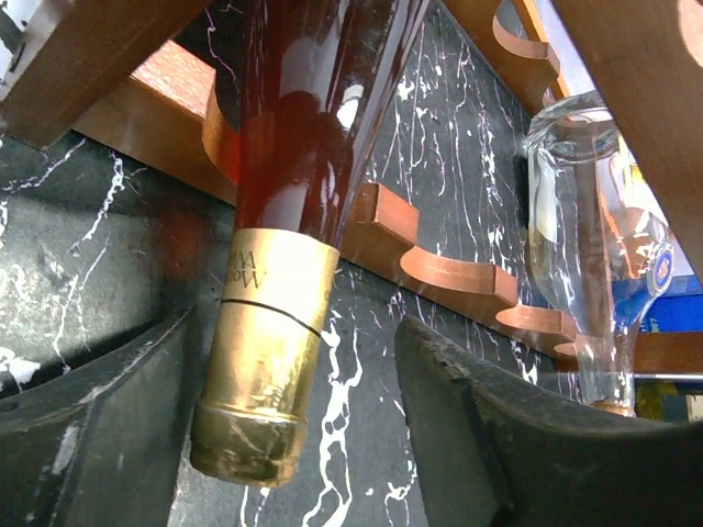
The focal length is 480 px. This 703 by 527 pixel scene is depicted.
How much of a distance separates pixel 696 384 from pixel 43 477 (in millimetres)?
557

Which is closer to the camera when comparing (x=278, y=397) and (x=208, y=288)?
(x=278, y=397)

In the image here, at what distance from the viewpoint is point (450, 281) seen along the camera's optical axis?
0.231 meters

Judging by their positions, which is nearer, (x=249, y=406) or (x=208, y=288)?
(x=249, y=406)

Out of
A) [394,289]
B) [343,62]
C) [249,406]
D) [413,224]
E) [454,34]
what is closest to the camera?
[249,406]

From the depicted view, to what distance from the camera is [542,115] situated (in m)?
0.406

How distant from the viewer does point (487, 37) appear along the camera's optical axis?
0.355m

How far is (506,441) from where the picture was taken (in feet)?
0.232

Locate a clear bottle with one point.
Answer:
[592, 253]

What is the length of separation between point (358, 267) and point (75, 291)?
12.7cm

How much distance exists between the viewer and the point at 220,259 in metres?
0.161

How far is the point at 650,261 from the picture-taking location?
34.1 centimetres

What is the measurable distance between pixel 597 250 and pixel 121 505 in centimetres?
36.9

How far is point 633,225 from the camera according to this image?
1.157ft

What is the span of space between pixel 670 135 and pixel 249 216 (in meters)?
0.099

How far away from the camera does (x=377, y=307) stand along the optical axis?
0.748 ft

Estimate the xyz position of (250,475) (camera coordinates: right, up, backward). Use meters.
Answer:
(-0.024, -0.051, -0.110)

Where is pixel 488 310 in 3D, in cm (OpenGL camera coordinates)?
(7.2, -2.5, -26.1)
